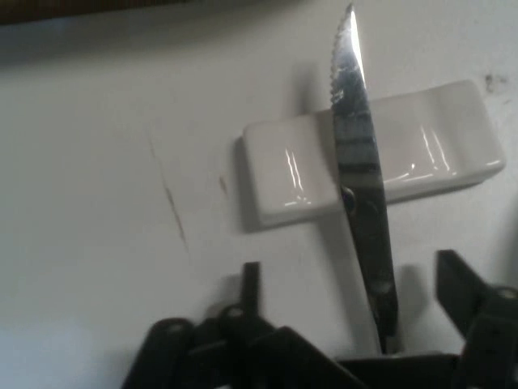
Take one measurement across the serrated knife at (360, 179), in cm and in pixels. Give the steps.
Actual span ≈ 1.6 cm
Edges: (340, 182), (381, 176)
Span in pixels = √((381 − 340)² + (182 − 176)²) = 41 px
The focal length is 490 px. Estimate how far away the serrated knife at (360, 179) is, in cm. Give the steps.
Depth = focal length × actual span / span in pixels = 490 × 1.6 / 41 = 19.1 cm
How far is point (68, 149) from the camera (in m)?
0.219
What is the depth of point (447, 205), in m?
0.217
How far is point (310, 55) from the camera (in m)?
0.230
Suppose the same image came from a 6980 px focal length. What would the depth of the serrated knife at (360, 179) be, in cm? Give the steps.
Depth = focal length × actual span / span in pixels = 6980 × 1.6 / 41 = 272.4 cm
